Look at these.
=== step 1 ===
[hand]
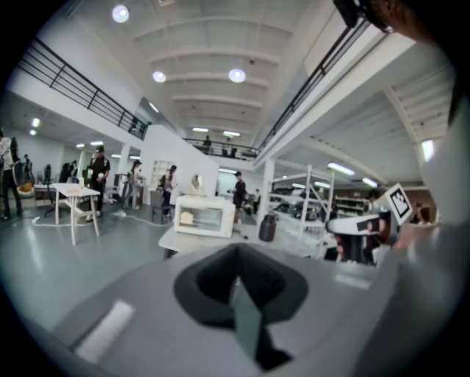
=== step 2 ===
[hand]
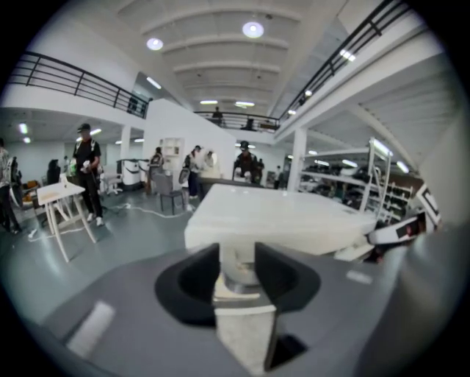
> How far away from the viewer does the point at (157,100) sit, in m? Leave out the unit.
3.02
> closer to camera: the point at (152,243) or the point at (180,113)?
point at (152,243)
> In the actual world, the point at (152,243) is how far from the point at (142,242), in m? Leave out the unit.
0.16
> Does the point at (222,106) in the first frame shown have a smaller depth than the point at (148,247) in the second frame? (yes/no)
No.
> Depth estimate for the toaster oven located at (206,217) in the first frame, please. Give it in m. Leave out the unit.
1.00
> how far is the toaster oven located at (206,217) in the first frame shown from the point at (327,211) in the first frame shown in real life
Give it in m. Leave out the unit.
2.01
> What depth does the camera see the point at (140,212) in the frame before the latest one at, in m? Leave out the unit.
2.72
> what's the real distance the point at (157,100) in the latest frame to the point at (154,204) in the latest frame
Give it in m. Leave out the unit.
3.97
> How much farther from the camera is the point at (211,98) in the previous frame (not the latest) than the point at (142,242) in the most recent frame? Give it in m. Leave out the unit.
3.43
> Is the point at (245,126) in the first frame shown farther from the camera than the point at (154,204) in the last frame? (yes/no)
Yes.
